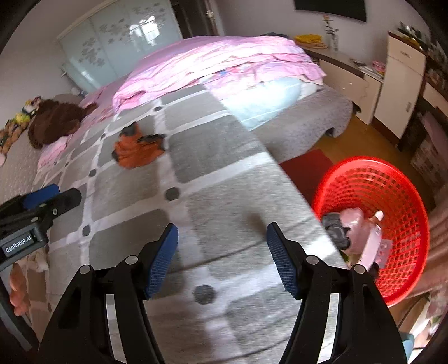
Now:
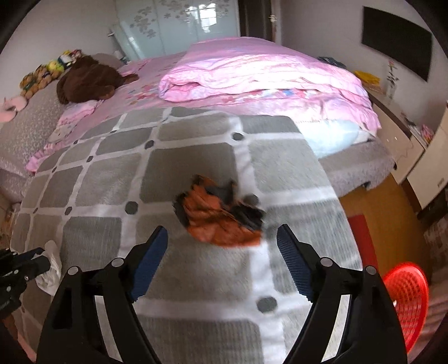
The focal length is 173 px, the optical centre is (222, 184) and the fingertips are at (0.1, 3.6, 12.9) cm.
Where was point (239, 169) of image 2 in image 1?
[156, 125]
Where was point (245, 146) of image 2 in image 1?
[162, 111]
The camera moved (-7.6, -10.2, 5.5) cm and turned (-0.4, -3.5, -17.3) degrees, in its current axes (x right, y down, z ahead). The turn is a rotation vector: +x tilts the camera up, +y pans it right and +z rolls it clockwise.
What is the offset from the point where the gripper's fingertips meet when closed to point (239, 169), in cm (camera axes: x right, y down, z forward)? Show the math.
Match in image 1: (156, 125)
Lens distortion: too large to triangulate
Depth ≈ 19.5 cm
Right of the camera = (x - centre x) * depth / focal length = (239 - 222) * 19.5 / 173 = 1.9 cm
Down from the camera = (y - centre y) * depth / focal length = (169 - 184) * 19.5 / 173 = -1.7 cm
Offset = (right, down, depth) - fingertips = (1.9, -1.7, 19.5) - (0.1, 3.6, 12.9) = (1.8, -5.3, 6.6) cm
Between the fingers? no
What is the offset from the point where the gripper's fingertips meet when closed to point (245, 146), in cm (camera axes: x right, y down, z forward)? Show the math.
Match in image 1: (162, 111)
Lens distortion: too large to triangulate
Depth ≈ 21.8 cm
Right of the camera ≈ 3.0 cm
Down from the camera ≈ -4.9 cm
Offset = (right, down, depth) - fingertips = (3.0, -4.9, 21.8) - (0.1, 3.6, 12.9) = (2.9, -8.5, 8.9) cm
Between the fingers? no
